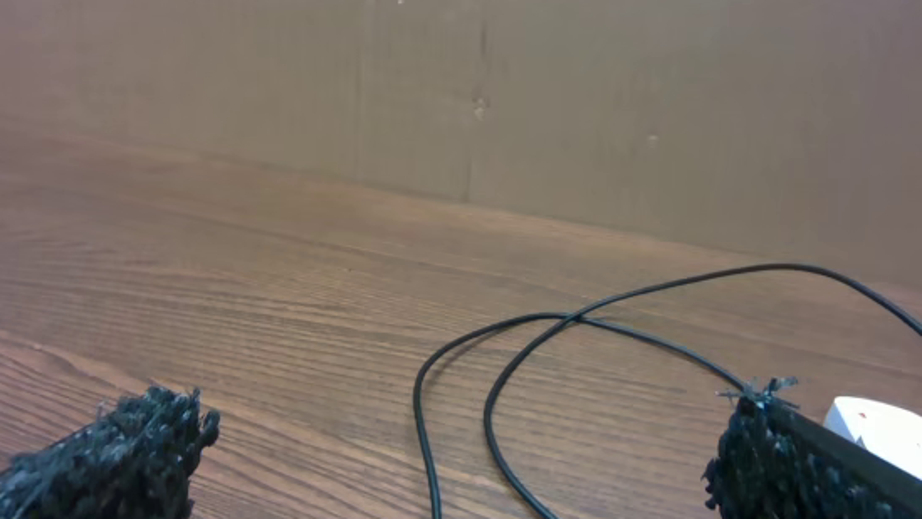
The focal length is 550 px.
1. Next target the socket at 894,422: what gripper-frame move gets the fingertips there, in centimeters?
26.4 cm right; 18.4 cm down; 18.3 cm forward.
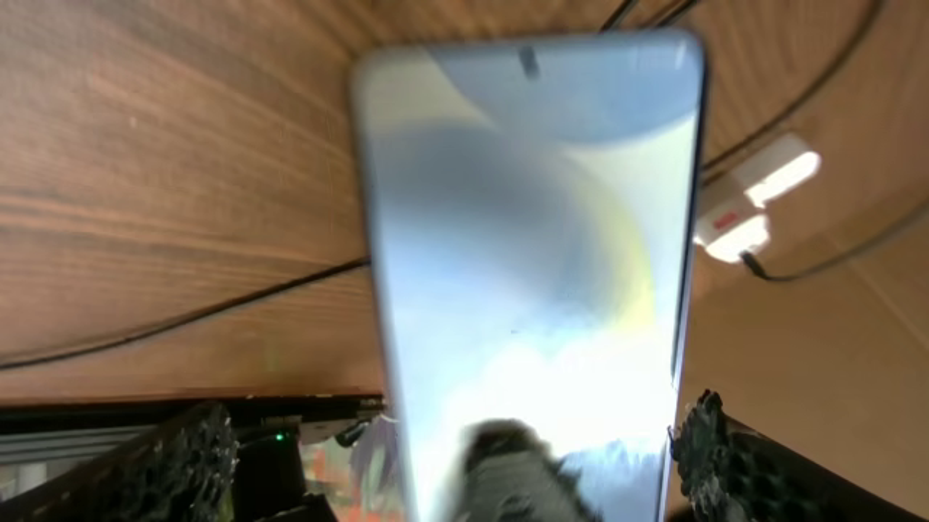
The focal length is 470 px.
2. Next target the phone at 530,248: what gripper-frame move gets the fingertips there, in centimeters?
1.5 cm right; 2.8 cm up; 2.6 cm forward.
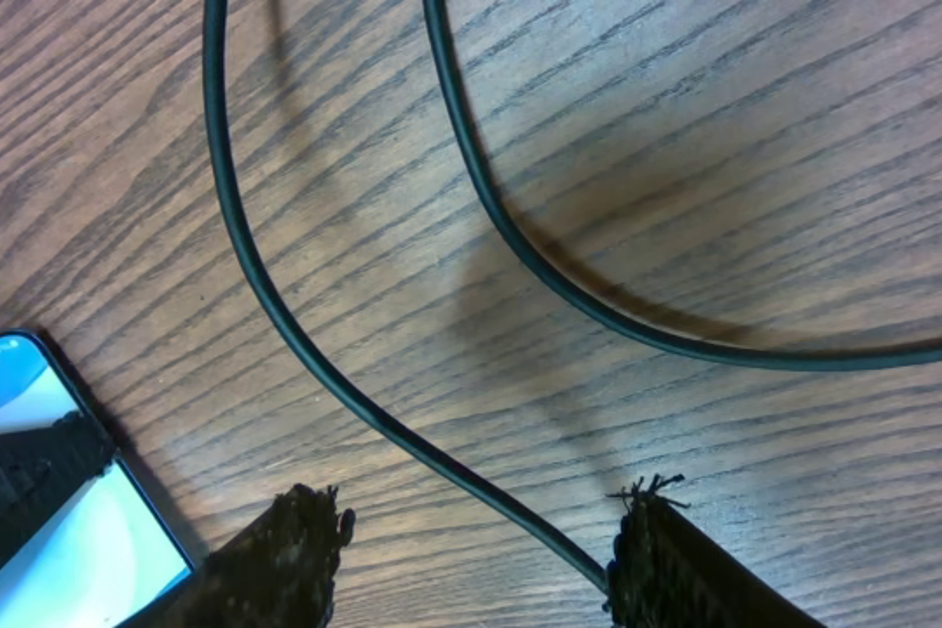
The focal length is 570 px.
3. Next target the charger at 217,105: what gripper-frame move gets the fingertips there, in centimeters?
6.7 cm left; 6.0 cm up; 7.6 cm forward.
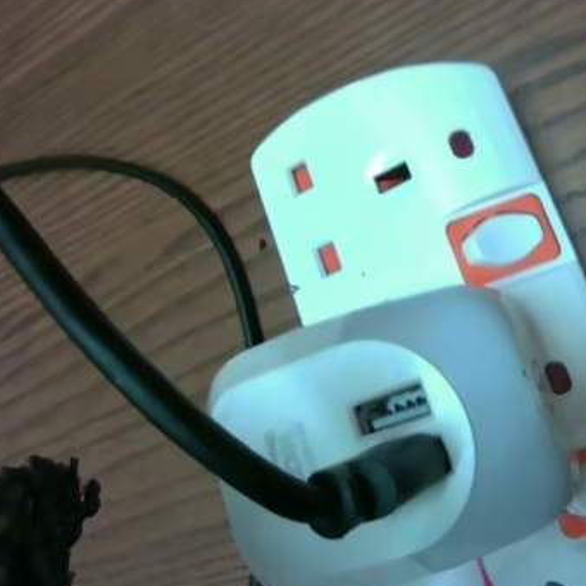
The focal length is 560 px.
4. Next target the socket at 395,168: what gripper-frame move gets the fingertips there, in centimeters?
0.9 cm right; 4.2 cm up; 5.8 cm forward.
